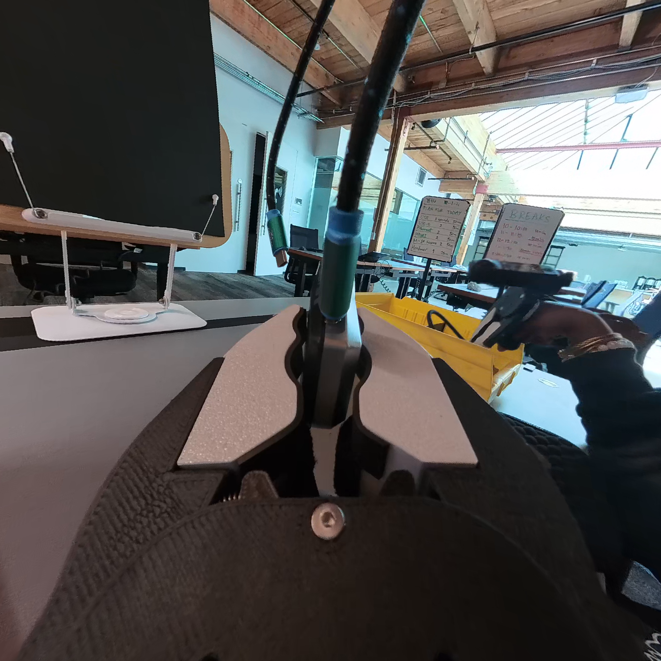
In this picture, how far from the camera is the surface at [277, 35]?
12 ft.
What depth would a depth sensor at the camera report for the surface at [595, 200]?
16 ft.
What distance separates the surface at [618, 37] from the surface at [434, 112]?
6 ft.
